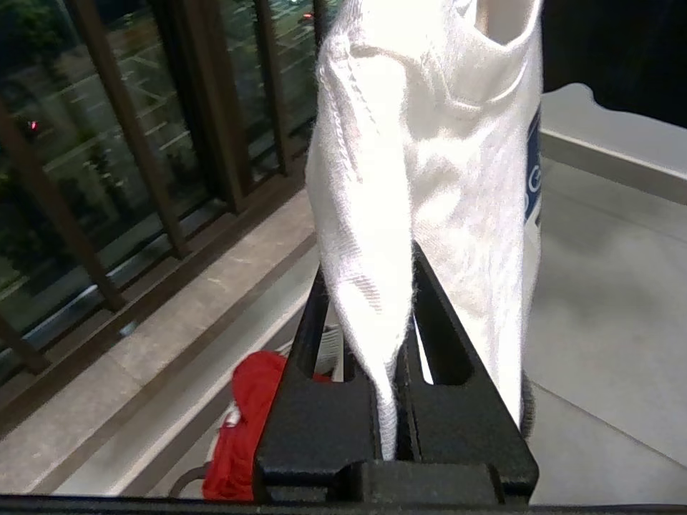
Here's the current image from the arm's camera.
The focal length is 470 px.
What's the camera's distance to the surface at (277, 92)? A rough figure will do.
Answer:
80 cm
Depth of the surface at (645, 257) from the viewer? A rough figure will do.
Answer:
118 cm
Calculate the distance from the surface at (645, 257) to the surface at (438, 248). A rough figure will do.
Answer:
126 cm
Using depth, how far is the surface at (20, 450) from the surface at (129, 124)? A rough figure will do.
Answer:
47 cm
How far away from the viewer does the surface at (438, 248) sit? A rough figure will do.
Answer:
15 cm
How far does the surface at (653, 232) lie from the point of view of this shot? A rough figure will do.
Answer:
123 cm
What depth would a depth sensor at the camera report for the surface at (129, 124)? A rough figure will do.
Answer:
60 cm
